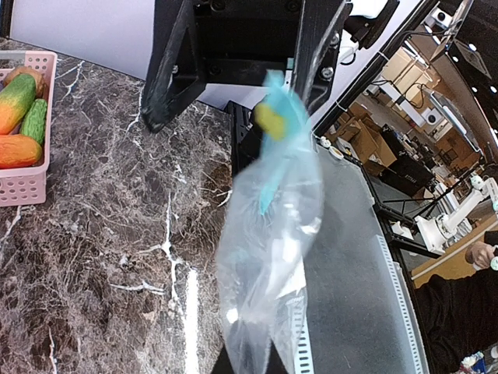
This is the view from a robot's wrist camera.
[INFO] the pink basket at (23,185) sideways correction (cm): left by 26.6
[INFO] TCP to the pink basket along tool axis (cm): 16.2
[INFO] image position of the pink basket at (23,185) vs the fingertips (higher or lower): higher
